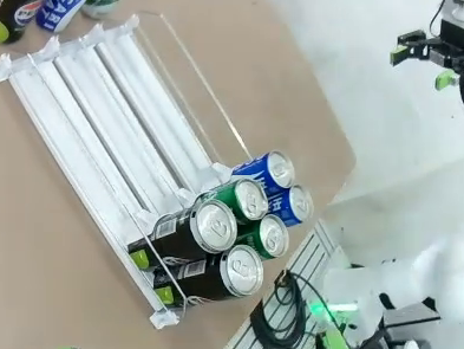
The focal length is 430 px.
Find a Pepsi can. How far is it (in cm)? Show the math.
Position in the image: (273, 170)
Opposite edges: (257, 157), (273, 194)
Size in the image = sqrt((273 - 257)**2 + (194 - 157)**2) = 40 px
Real size ~ 5.1 cm
Depth = focal length * real size / size in the image = 430 * 5.1 / 40 = 54.8 cm
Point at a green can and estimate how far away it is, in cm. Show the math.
Position in the image: (267, 236)
Opposite edges: (256, 222), (271, 258)
Size in the image = sqrt((271 - 256)**2 + (258 - 222)**2) = 39 px
Real size ~ 4.5 cm
Depth = focal length * real size / size in the image = 430 * 4.5 / 39 = 49.6 cm
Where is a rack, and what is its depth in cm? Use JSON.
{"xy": [110, 111], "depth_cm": 54.9}
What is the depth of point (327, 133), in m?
0.940
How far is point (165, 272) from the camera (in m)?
0.502
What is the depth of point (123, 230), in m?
0.518
